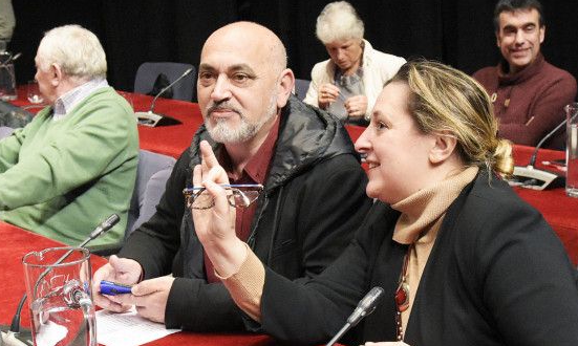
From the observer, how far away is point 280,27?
707cm

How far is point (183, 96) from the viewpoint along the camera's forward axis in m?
5.72

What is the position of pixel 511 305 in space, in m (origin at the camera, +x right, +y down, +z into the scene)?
(0.34, 0.20, 1.52)

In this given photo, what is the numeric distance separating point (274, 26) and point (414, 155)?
5.65 m

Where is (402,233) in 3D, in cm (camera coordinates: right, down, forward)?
(20, 11, 174)

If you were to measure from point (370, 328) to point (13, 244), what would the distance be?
3.79 ft

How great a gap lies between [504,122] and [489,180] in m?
2.68

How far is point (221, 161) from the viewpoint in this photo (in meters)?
2.39

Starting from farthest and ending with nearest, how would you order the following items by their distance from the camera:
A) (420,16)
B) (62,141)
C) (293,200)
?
(420,16), (62,141), (293,200)

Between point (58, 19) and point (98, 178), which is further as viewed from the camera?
point (58, 19)

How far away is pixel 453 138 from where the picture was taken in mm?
1702

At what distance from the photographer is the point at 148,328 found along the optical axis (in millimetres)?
1872

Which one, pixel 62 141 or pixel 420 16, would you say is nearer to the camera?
pixel 62 141

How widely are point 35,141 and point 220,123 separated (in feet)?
4.70

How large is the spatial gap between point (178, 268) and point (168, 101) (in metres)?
2.71

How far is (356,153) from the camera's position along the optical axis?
2234 mm

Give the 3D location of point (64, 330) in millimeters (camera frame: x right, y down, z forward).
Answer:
(-346, 244, 1501)

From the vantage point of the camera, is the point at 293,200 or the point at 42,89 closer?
the point at 293,200

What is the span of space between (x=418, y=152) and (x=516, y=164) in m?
1.79

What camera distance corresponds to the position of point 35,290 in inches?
58.6

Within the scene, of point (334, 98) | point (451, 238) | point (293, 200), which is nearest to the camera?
point (451, 238)

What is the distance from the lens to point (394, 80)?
181cm

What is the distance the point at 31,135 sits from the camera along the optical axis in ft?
11.7
